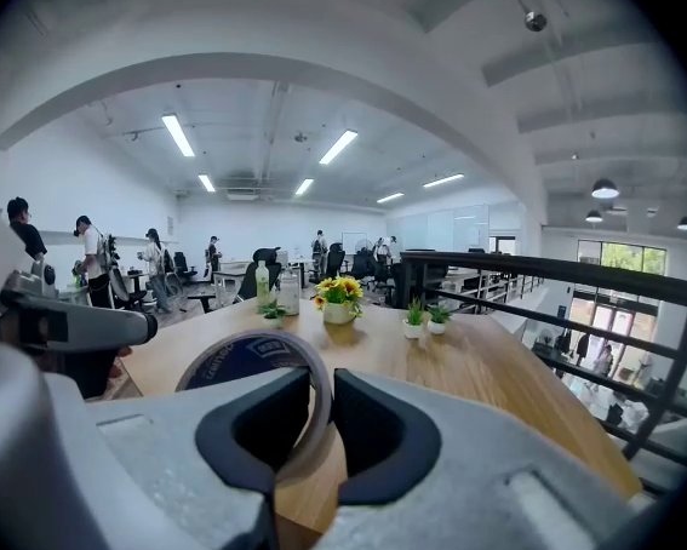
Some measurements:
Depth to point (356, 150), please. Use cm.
roughly 396.7 cm
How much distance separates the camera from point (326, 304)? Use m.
roughly 0.649 m
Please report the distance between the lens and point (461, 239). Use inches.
roughly 183.0 in
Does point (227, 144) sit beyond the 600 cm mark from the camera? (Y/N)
N
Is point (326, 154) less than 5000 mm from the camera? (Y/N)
Y
